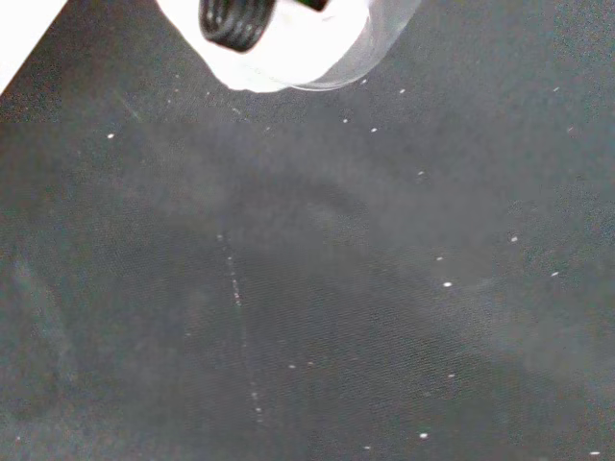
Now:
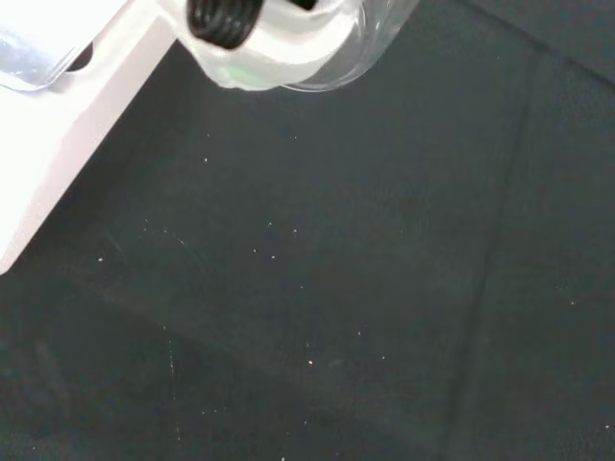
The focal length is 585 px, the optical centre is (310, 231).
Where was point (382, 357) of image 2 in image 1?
[555, 273]
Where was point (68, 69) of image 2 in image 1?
out of view
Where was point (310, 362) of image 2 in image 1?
[448, 284]
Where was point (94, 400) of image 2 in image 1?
[116, 354]
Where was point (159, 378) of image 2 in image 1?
[217, 316]
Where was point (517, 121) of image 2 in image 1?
out of view
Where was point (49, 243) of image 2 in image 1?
[26, 111]
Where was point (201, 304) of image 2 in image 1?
[272, 201]
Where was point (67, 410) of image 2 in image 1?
[72, 372]
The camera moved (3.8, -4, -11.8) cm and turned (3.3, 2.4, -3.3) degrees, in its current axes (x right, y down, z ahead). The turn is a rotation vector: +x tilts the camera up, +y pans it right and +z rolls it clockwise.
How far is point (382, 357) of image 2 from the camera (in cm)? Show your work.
Match in image 1: (555, 273)
Lens distortion: small
Corrected for the turn = (555, 273) rotated by (-3.3, -2.4, 3.3) degrees = (524, 319)
Disparity in x = 524 - 382 = 142 px
Pixels from centre = 524 - 310 = 214 px
Depth = (focal length * move right - pixels from centre * move ahead) / disparity = (585 * 3.8 - 214 * (-11.8)) / 142 = (2223 - (-2525.2)) / 142 = 4748.2 / 142 = 33.4 cm
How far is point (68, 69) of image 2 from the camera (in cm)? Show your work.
Match in image 1: out of view, so can't triangulate
Depth by eye ≈ 27.9 cm
